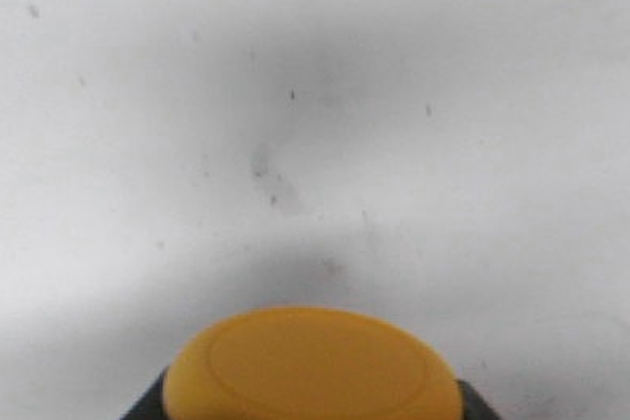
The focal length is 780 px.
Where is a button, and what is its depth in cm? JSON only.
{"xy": [326, 404], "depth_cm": 9.6}
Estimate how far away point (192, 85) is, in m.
0.17
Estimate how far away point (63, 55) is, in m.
0.16
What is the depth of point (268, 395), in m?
0.10
